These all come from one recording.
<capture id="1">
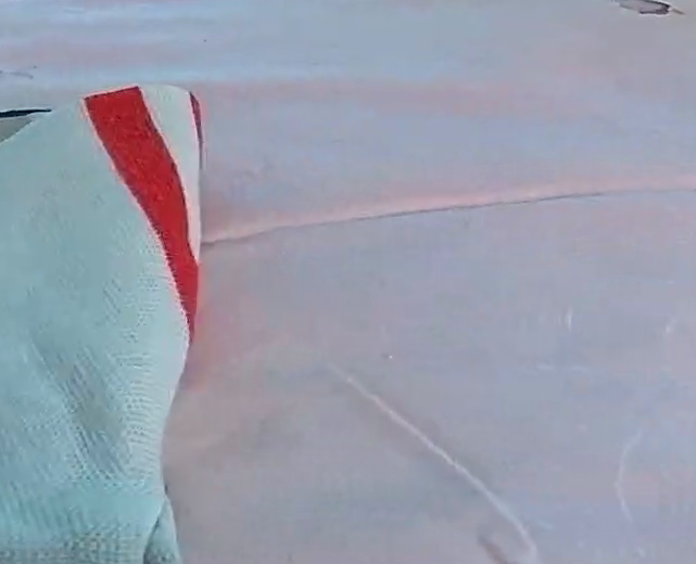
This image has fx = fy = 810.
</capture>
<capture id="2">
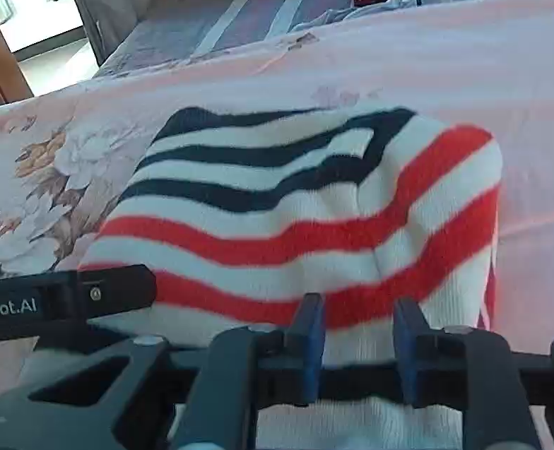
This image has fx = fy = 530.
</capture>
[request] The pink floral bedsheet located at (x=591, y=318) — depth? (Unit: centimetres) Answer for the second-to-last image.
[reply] I'd say 25 centimetres.
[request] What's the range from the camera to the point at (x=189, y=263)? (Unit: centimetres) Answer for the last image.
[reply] Its depth is about 24 centimetres.
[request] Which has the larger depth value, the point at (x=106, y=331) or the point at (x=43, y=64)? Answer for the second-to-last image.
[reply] The point at (x=43, y=64), it's more distant.
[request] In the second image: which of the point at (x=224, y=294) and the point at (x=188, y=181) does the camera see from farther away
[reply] The point at (x=188, y=181), I'd say.
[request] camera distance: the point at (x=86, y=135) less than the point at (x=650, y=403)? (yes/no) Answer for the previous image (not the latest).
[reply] No.
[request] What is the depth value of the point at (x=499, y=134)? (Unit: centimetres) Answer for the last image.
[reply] That's 30 centimetres.
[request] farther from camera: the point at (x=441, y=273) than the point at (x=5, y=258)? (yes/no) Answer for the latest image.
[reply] No.
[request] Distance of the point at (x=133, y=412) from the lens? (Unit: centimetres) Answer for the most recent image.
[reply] Depth: 8 centimetres.
